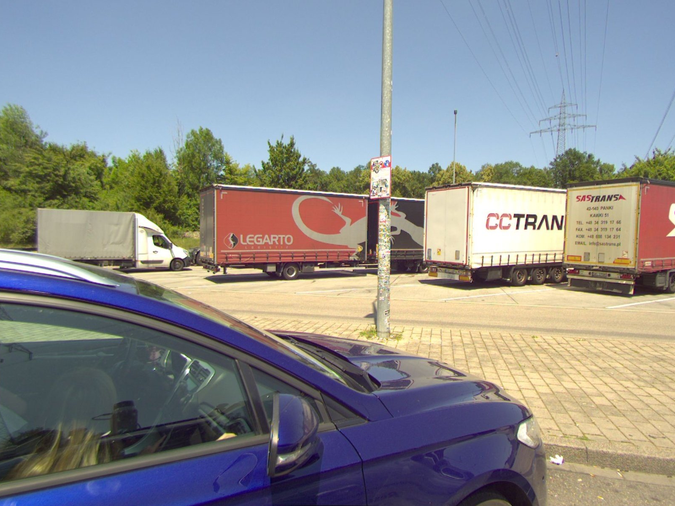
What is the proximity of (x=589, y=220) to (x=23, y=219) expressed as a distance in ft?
110

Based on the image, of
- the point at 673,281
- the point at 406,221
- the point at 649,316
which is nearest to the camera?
the point at 649,316

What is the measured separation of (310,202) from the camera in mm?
19506

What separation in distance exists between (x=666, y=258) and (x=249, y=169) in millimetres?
38474

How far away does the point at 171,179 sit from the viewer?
120 ft

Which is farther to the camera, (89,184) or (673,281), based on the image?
(89,184)

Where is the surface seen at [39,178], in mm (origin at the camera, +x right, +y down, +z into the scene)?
(-25833, -6196, 35454)

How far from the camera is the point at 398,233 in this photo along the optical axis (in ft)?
73.4

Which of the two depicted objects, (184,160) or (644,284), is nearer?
(644,284)

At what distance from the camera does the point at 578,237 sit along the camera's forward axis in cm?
1602

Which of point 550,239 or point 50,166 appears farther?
point 50,166

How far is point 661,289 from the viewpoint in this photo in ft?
52.7

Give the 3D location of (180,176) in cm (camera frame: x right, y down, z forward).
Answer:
(-1569, -734, 4130)

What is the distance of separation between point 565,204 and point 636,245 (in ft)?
9.19

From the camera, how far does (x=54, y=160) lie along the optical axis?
3606 centimetres

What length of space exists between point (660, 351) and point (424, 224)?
12293 mm

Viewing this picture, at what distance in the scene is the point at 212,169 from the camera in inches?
1606

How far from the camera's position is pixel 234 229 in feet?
57.8

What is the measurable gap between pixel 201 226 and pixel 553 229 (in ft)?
51.8

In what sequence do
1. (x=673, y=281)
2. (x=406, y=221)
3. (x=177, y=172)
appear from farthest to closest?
(x=177, y=172) → (x=406, y=221) → (x=673, y=281)

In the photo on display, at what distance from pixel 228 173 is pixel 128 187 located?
365 inches

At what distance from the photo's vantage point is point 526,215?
17736 millimetres

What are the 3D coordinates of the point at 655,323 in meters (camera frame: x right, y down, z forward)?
(6.80, 1.45, 9.02)
